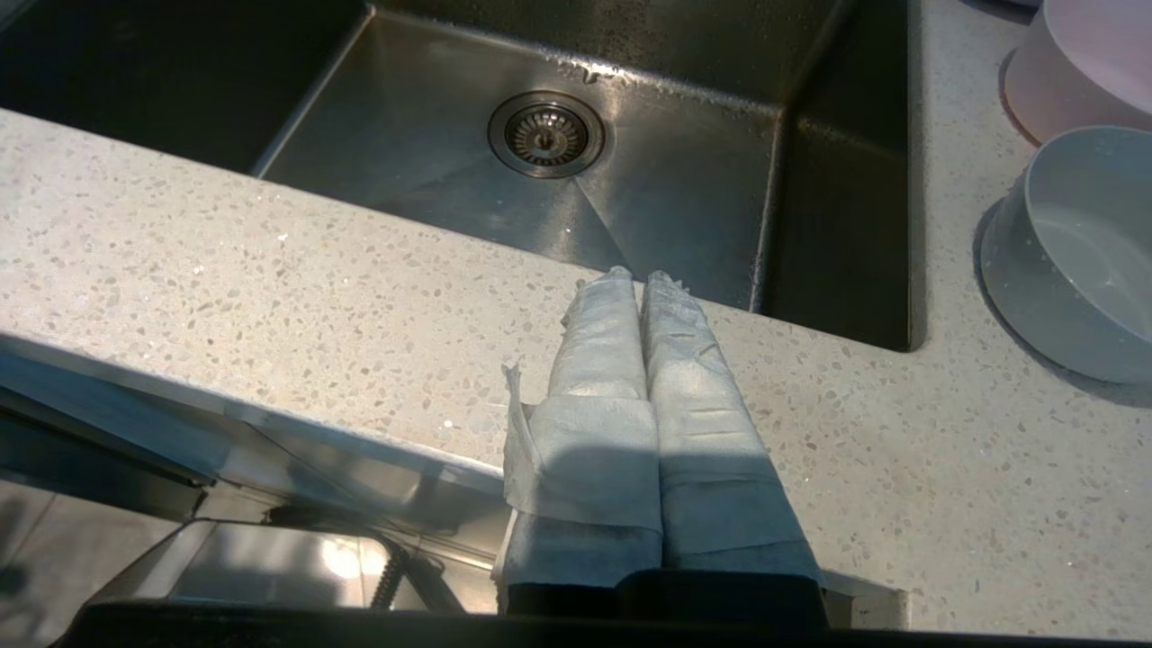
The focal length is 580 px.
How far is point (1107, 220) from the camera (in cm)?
29.4
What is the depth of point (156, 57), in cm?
40.6
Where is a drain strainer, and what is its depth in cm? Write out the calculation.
Position in the image: (545, 131)
Opposite edges: (489, 134), (603, 134)
Size in the image = 603 − 489 = 114 px
True size ≈ 11.6 cm
Distance from the camera = focal length × true size ÷ size in the image = 580 × 11.6 ÷ 114 = 59.0 cm
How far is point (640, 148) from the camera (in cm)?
58.5
